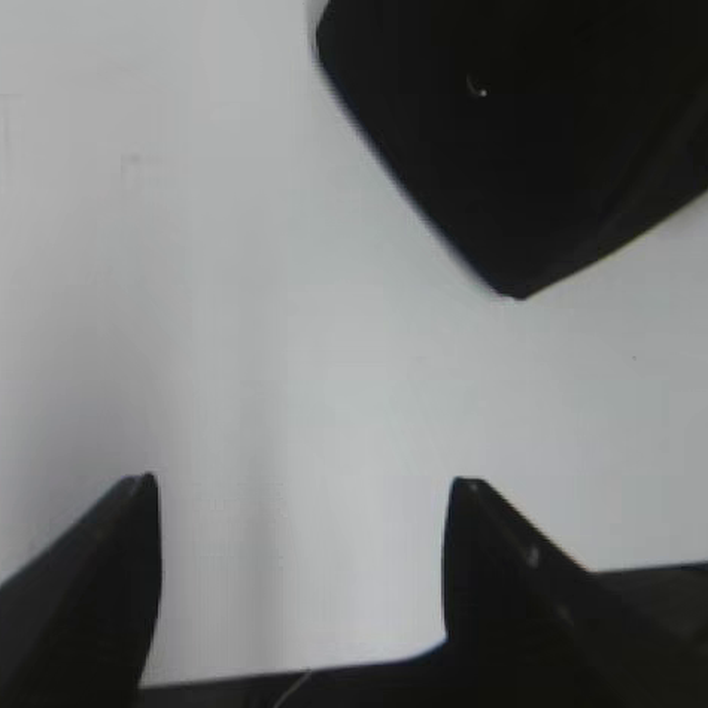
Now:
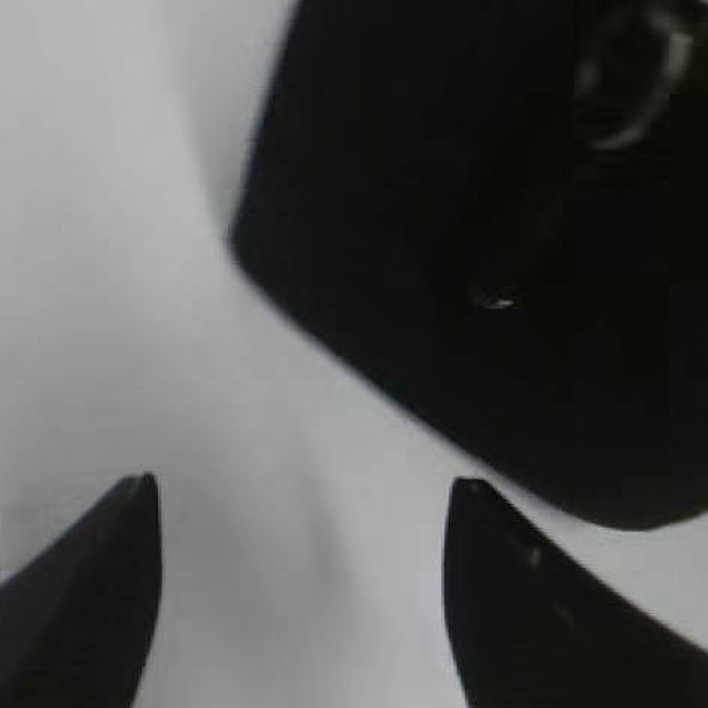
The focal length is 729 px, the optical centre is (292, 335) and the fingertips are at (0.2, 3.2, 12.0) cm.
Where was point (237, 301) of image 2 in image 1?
[311, 97]
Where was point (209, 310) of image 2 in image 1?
[286, 99]
